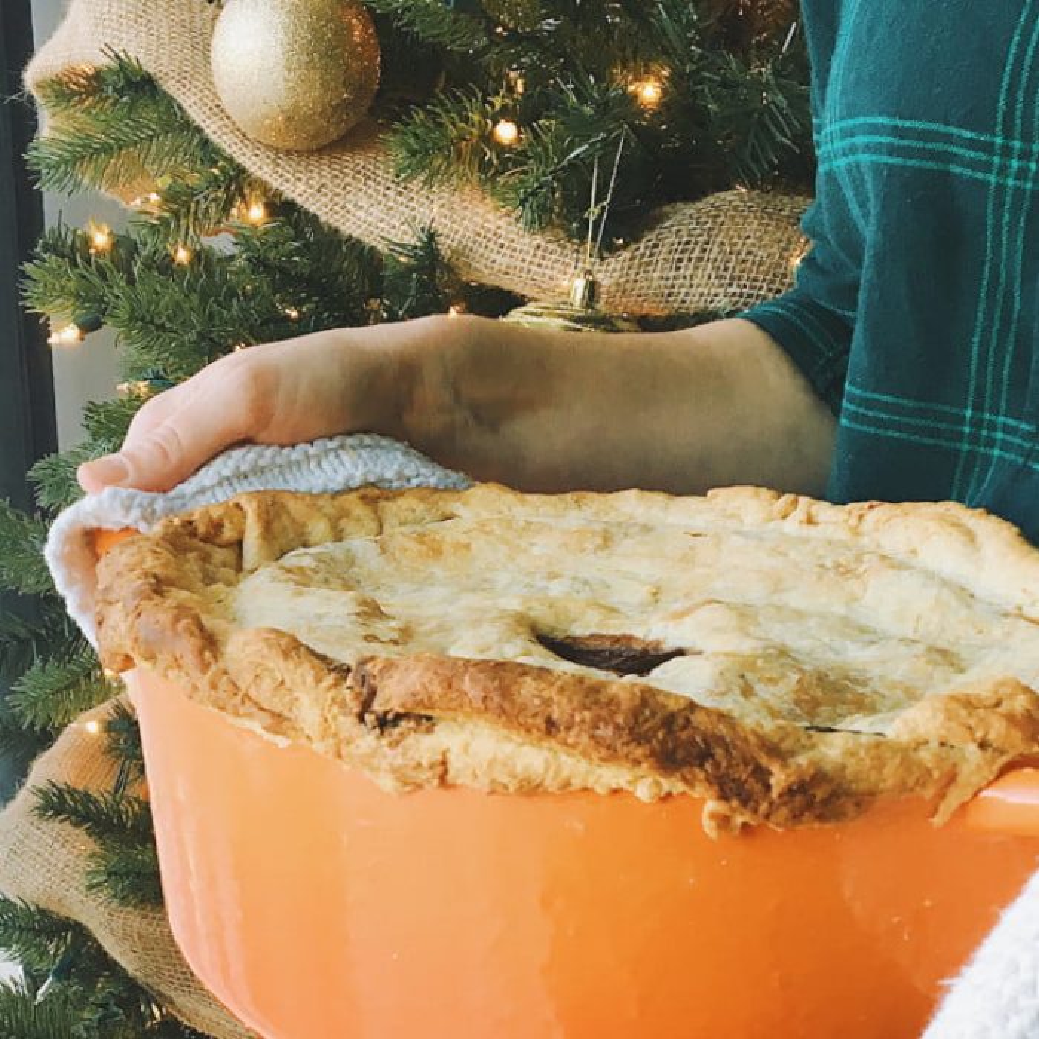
the glitter ornament seen at x=573, y=312 camera range:
91.6 cm
pixel x=987, y=352 depth:
73.2 cm
camera depth of pixel x=882, y=95:
72.2 cm
pixel x=215, y=543 z-depth:
63.6 cm
distance from camera to pixel x=109, y=487:
63.6 cm
